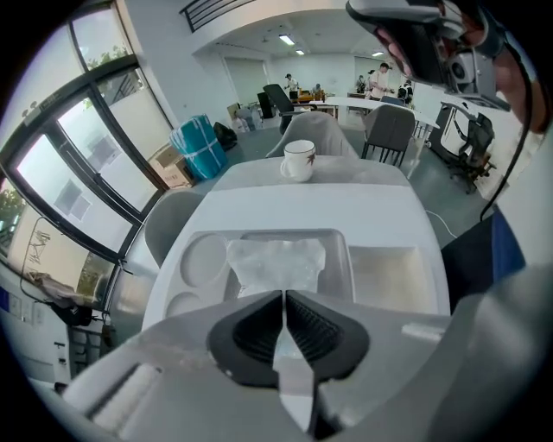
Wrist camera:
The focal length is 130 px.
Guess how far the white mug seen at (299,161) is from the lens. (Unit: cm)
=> The depth is 27.4 cm.
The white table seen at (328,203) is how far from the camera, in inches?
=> About 10.9 in.
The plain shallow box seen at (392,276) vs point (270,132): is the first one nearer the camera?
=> yep
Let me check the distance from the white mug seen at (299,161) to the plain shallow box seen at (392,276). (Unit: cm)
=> Approximately 29.4 cm.
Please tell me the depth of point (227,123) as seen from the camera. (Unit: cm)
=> 271.6 cm or so.
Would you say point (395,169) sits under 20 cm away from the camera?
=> nope
